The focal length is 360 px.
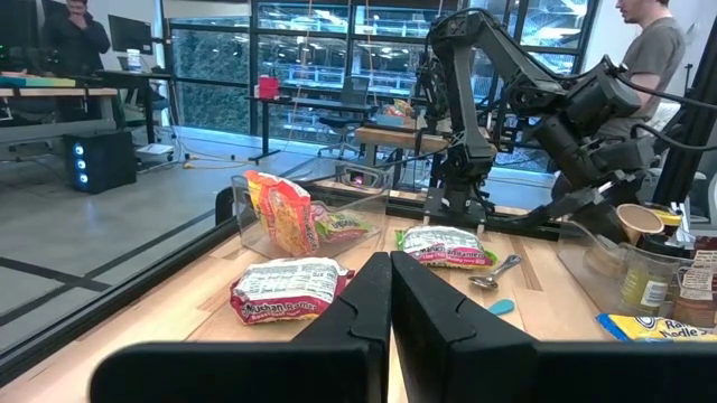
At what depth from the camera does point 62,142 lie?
123.33 inches

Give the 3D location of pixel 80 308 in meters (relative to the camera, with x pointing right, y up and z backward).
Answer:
(-0.291, -0.107, -0.372)

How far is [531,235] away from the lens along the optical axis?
71.8 centimetres

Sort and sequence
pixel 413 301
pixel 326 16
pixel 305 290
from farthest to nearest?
pixel 326 16 > pixel 305 290 > pixel 413 301

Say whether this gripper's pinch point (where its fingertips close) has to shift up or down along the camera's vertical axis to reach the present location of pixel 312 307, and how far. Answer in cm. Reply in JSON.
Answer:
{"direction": "down", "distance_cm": 8.4}

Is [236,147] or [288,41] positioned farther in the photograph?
[236,147]

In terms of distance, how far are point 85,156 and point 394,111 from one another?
2673 mm

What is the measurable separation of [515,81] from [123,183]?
3823 mm

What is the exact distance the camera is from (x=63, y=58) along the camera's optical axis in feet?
10.53

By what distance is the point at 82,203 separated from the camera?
2992 mm

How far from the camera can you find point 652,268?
17.06 inches

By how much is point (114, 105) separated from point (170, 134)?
137.0 centimetres

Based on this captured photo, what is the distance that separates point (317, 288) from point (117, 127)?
4.07 metres

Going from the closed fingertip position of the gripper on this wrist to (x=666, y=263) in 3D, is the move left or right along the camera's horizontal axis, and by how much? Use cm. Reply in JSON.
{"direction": "right", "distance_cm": 34.8}

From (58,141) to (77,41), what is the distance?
3.029 ft

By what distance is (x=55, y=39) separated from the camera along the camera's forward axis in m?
3.16

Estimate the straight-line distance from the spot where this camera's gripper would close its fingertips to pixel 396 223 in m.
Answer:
0.62

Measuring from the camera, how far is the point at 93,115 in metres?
3.41

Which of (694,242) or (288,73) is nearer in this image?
(694,242)

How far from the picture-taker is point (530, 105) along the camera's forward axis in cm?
55.0

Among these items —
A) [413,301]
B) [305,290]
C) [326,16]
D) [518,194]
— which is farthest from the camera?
[326,16]

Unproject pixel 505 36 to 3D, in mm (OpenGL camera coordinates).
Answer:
(251, 292, -622)

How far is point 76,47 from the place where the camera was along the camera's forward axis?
326.2cm

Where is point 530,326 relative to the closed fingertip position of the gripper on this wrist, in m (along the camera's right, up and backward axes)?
(0.195, -0.127, -0.326)

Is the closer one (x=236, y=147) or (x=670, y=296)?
(x=670, y=296)

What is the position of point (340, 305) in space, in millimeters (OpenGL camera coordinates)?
(-4, -20, -71)

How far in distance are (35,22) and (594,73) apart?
4.28 m
